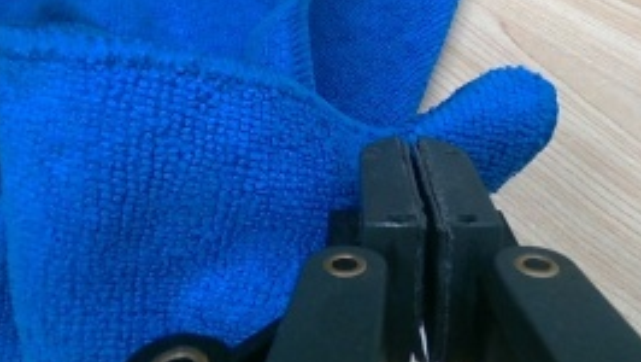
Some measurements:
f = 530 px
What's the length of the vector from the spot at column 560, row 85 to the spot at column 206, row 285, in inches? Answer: 5.9 inches
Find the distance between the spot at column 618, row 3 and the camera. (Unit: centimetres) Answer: 20.4 centimetres
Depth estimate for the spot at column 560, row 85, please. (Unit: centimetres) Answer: 18.8 centimetres
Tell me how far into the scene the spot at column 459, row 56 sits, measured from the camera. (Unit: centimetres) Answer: 19.6 centimetres
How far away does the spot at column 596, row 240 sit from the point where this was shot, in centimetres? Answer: 16.2 centimetres
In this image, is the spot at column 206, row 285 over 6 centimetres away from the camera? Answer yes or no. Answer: yes
